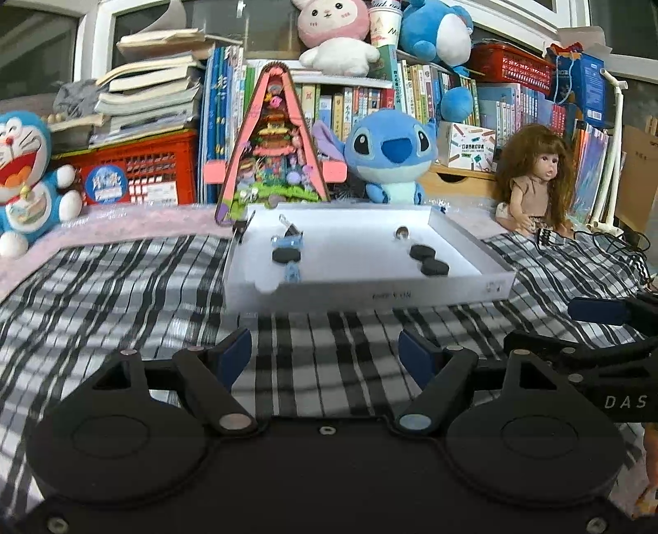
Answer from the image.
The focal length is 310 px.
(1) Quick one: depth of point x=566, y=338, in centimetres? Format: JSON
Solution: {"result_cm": 23.8}
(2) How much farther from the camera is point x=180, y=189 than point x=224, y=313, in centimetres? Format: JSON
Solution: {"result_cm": 24.1}
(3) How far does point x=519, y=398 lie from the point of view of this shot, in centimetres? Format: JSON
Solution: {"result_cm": 6.0}
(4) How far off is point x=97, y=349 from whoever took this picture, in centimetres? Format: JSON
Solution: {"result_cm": 19.3}
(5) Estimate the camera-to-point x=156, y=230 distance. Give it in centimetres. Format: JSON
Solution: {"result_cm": 41.4}
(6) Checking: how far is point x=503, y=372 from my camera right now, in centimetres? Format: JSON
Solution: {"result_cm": 8.1}
